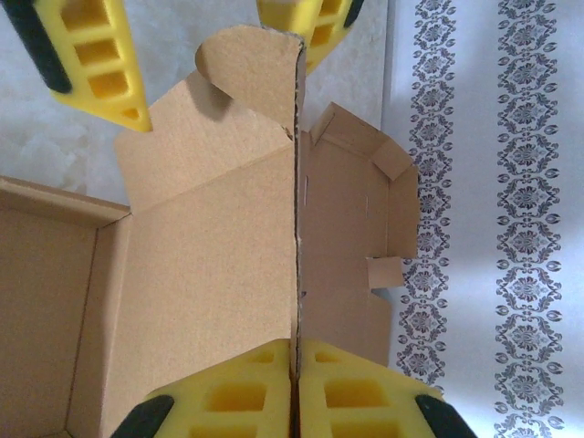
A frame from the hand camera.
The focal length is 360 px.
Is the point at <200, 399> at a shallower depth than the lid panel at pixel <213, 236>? yes
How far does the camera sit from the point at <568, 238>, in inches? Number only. 17.0
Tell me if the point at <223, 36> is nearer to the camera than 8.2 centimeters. no
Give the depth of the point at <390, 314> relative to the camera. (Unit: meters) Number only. 0.557
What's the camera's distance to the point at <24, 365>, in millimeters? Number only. 223
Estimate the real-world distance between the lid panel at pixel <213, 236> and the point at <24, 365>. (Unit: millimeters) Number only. 166
